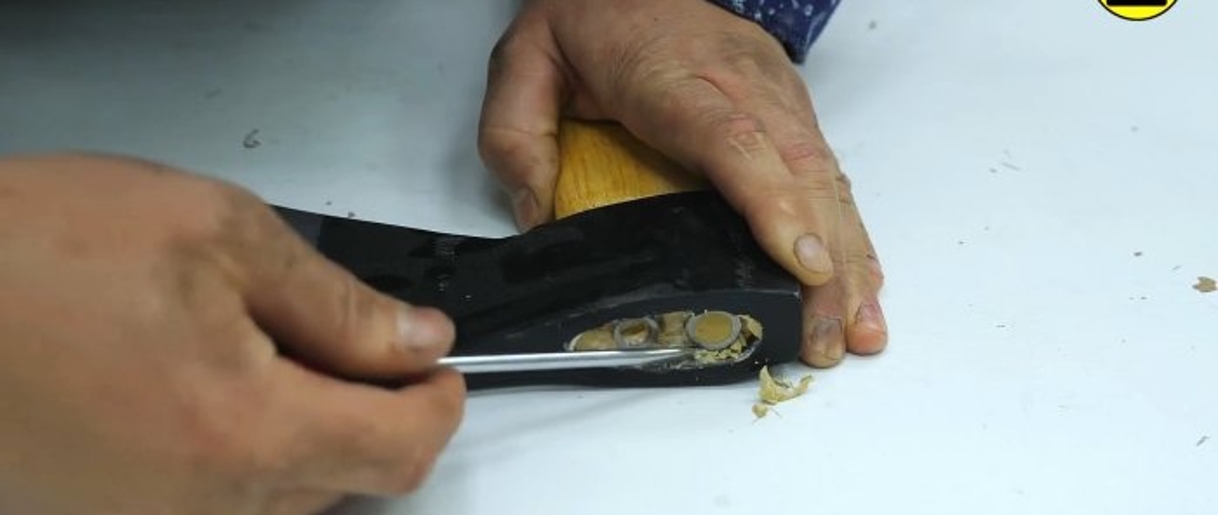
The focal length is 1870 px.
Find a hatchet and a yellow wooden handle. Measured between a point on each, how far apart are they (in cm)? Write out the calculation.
Hatchet: at (590, 277), depth ≈ 56.7 cm
Yellow wooden handle: at (611, 169), depth ≈ 63.6 cm
Gap across the image ≈ 3.7 cm
Depth gap = 63.6 - 56.7 = 6.9 cm
Straight-line distance = √(gap across the image² + depth gap²) = √(3.7² + 6.9²) = 7.8 cm
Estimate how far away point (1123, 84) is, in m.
0.709
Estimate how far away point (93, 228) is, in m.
0.443
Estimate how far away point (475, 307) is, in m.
0.562
